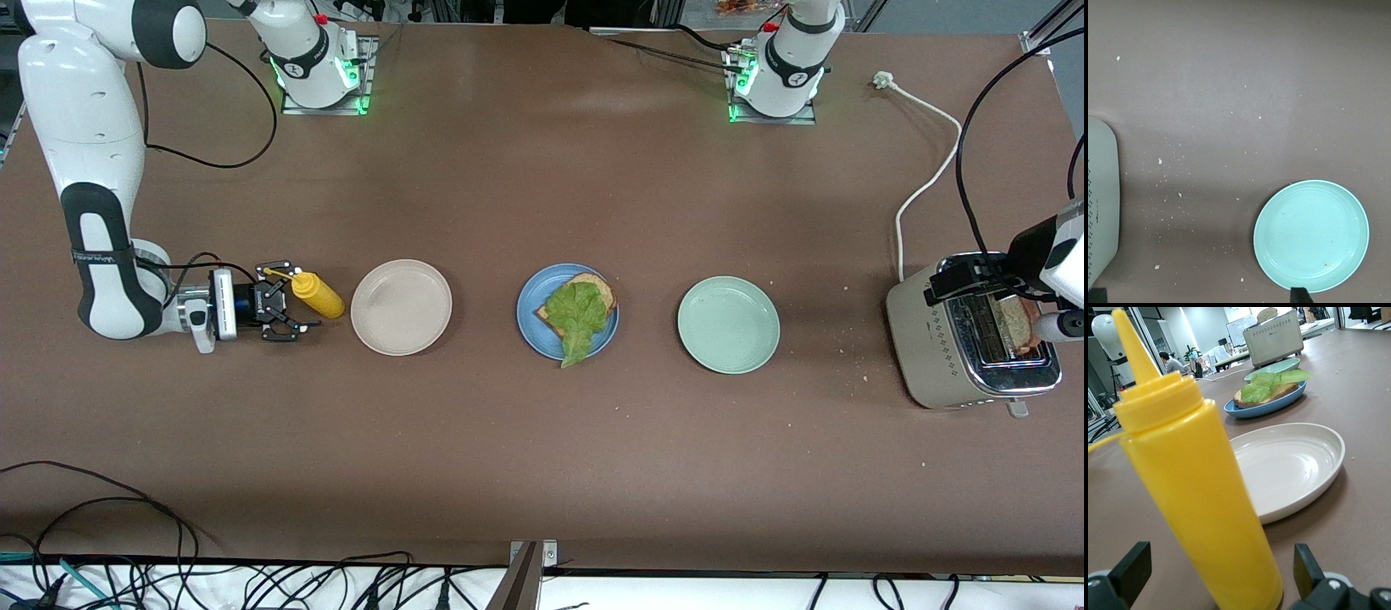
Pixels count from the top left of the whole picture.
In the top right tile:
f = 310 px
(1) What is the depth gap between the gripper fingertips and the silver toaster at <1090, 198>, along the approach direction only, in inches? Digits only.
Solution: 8.4
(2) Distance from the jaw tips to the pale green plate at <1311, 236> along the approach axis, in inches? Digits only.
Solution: 14.7
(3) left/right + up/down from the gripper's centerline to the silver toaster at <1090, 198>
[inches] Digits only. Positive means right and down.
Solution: (-5.8, -0.7)
